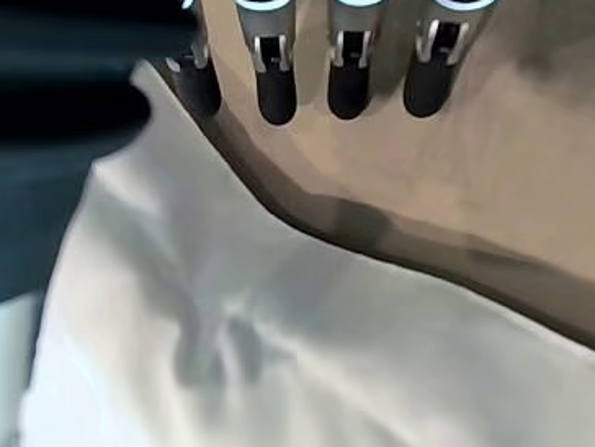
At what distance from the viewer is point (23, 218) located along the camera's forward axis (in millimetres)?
61

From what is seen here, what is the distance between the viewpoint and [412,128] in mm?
188

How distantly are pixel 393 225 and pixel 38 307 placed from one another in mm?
136

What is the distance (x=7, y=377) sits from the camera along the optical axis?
7.5 cm

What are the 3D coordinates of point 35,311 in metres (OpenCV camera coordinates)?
(-0.039, 0.013, 0.075)

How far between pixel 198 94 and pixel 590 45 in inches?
4.80

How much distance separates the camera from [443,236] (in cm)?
17.8

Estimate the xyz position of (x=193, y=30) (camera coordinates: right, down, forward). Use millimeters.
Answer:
(-13, -24, 64)

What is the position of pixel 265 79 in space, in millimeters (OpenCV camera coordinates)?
(-10, -45, 158)

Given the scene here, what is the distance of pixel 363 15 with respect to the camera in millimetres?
136

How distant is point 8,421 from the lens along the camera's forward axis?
8.2cm

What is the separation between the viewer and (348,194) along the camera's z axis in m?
0.199

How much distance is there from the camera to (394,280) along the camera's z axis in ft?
0.588

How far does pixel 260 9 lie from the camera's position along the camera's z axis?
13.3 centimetres
